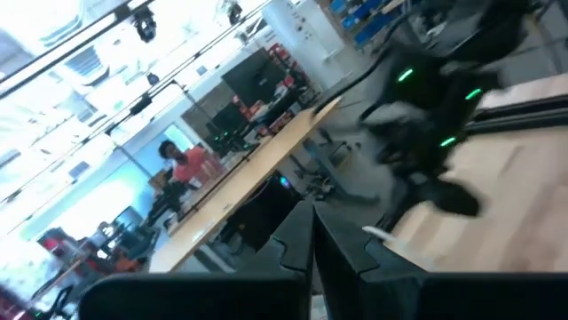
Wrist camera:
Depth of the surface at column 332, row 140 from the viewer?
[a] 3.46 m
[b] 16.33 m
[c] 35.47 m
[d] 7.52 m
=> a
Depth of the surface at column 185, row 104 from the viewer?
[a] 3.91 m
[b] 8.43 m
=> a
Depth of the surface at column 175, row 37 from the viewer?
[a] 4.20 m
[b] 2.13 m
[c] 8.25 m
[d] 16.24 m
=> a
Depth of the surface at column 253, row 117 from the viewer?
[a] 2.98 m
[b] 1.51 m
=> a
Depth of the surface at column 35, row 285 from the viewer?
[a] 2.20 m
[b] 5.70 m
[c] 3.54 m
=> c
